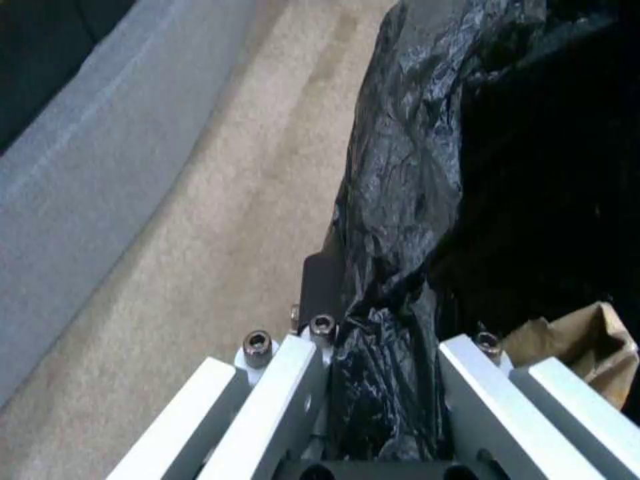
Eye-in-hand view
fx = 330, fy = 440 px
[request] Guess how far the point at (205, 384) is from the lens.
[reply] Roughly 8.0 cm.
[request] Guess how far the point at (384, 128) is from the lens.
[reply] Roughly 10.9 cm.
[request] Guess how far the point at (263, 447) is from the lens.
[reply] Roughly 6.5 cm.
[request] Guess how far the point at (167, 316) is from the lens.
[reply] Roughly 44.5 cm.
